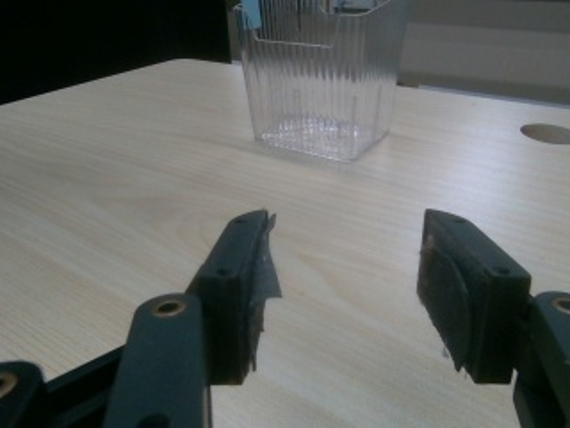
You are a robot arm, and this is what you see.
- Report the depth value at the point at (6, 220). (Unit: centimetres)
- It's roughly 25.8cm from the lens.
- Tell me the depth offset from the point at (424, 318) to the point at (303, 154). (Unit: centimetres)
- It's 14.7cm deeper.
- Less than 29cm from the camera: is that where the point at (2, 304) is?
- Yes
